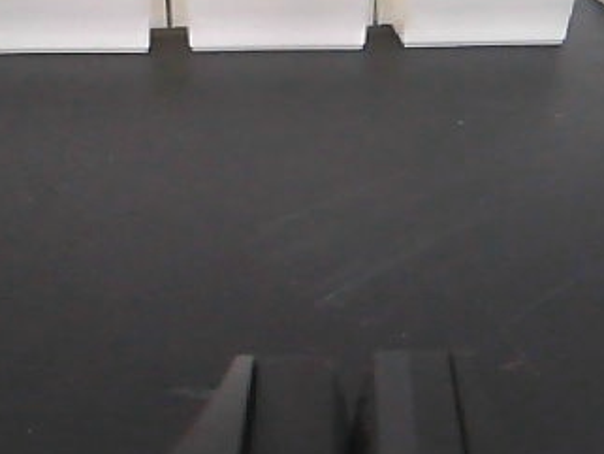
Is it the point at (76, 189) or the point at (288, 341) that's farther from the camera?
the point at (76, 189)

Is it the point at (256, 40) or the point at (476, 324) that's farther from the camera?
the point at (256, 40)

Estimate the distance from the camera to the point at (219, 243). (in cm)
~44.7 centimeters

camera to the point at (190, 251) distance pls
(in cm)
~44.2 centimeters

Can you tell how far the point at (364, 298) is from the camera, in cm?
~41.2 centimeters

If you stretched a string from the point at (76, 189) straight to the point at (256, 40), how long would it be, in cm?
~22.8 centimeters

